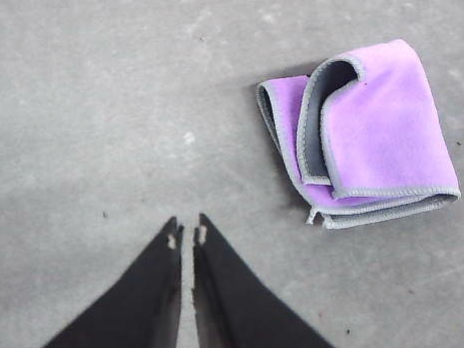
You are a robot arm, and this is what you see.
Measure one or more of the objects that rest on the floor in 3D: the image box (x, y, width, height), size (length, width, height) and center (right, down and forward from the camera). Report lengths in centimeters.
purple cloth: [258, 40, 202, 188], [12.4, 11.7, 7.0], [9.8, -3.2, 34.5] cm

